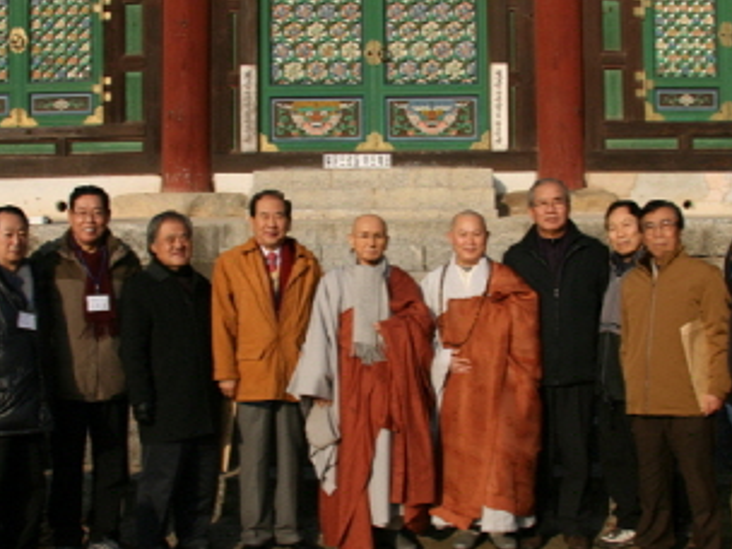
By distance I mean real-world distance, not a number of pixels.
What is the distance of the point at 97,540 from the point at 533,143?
6.40 meters

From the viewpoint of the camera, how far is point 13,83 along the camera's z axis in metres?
10.1

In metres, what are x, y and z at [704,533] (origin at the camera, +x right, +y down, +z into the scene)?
(1.48, 1.13, 4.53)

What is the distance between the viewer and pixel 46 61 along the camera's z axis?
10.2 meters

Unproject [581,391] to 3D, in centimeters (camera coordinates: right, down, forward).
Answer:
(103, 56, 496)

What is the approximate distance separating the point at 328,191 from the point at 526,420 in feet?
14.4

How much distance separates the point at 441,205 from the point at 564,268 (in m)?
3.83

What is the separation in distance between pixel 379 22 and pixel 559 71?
1785 millimetres

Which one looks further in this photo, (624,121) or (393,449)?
(624,121)

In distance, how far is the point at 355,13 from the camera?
1004cm

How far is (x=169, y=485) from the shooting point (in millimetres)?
4730

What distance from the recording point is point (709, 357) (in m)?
4.47

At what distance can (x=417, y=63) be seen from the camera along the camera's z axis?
10015mm

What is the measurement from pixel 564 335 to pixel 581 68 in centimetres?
567

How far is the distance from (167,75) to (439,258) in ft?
14.1

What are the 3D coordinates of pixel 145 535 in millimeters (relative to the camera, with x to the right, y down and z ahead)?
(-990, 1174, 4667)

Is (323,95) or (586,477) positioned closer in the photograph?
(586,477)

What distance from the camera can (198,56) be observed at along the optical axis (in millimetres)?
9837

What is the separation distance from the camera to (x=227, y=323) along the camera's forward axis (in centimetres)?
486

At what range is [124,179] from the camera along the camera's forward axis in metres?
10.1
